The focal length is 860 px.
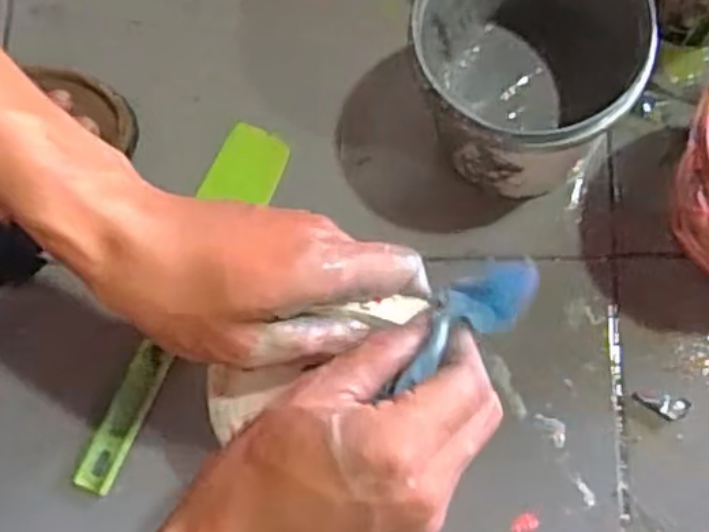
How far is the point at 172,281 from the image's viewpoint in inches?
13.58

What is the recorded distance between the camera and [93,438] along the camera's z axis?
1.755ft

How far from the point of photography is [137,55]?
608 mm

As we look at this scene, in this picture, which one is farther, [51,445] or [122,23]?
[122,23]

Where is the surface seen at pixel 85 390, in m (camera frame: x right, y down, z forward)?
(-0.165, 0.078, 0.556)

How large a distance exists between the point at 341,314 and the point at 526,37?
0.259 m

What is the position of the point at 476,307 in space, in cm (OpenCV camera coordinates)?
(5.1, 1.7, 35.6)

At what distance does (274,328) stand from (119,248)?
2.63 inches

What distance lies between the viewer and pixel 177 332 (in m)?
0.353

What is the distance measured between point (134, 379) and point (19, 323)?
8.5 centimetres

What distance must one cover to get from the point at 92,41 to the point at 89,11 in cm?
2.2

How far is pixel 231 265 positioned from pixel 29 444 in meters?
0.281

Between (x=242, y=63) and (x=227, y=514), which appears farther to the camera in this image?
(x=242, y=63)

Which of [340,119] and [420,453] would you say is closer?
[420,453]

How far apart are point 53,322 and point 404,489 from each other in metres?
0.340

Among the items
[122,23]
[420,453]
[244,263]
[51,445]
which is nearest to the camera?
[420,453]

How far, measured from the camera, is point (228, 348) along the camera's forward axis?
354 millimetres

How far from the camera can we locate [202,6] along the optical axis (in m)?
0.606

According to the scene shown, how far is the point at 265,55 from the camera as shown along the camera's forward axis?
1.953ft

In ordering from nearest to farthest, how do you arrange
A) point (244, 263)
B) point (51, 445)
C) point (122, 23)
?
point (244, 263) → point (51, 445) → point (122, 23)

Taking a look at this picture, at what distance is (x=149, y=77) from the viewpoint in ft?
1.985

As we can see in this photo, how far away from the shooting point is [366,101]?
1.888 ft

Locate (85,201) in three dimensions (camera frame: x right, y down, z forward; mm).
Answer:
(-101, -24, 342)
